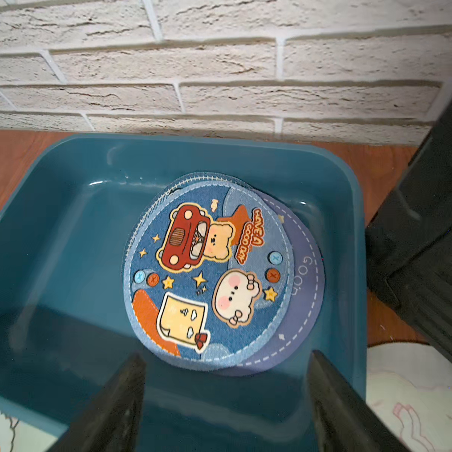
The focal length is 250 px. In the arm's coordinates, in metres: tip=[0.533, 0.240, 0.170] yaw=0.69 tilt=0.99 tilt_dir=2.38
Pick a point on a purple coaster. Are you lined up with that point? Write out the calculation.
Purple coaster: pixel (308, 287)
Where the gripper would land if lowered straight down: (259, 372)
Error right in the image ≈ 0.049 m
Error up in the image ≈ 0.066 m
Image right, in the arm's axes = (cos(yaw), sin(yaw)) = (cos(0.69), sin(0.69)) = (0.771, 0.637)
Image up, in the arm's axes = (-sin(yaw), cos(yaw)) = (-0.637, 0.771)
Move = error right × image right + error up × image up = 0.049 × (0.771, 0.637) + 0.066 × (-0.637, 0.771) = (-0.004, 0.082) m
New position = tip + move = (0.533, 0.240) + (-0.004, 0.082) = (0.529, 0.322) m
Length of the move = √((-0.004)² + 0.082²) = 0.082 m
Lined up (within 0.02 m)? 0.082 ≥ 0.02, so no
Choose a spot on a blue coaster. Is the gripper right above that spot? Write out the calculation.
Blue coaster: pixel (205, 305)
Where the gripper would land if lowered straight down: (259, 372)
Error right in the image ≈ -0.048 m
Error up in the image ≈ 0.051 m
Image right, in the arm's axes = (cos(yaw), sin(yaw)) = (cos(0.69), sin(0.69)) = (0.771, 0.637)
Image up, in the arm's axes = (-sin(yaw), cos(yaw)) = (-0.637, 0.771)
Move = error right × image right + error up × image up = -0.048 × (0.771, 0.637) + 0.051 × (-0.637, 0.771) = (-0.069, 0.009) m
New position = tip + move = (0.533, 0.240) + (-0.069, 0.009) = (0.464, 0.249) m
Length of the move = √((-0.069)² + 0.009²) = 0.070 m
Lined up (within 0.02 m)? 0.070 ≥ 0.02, so no
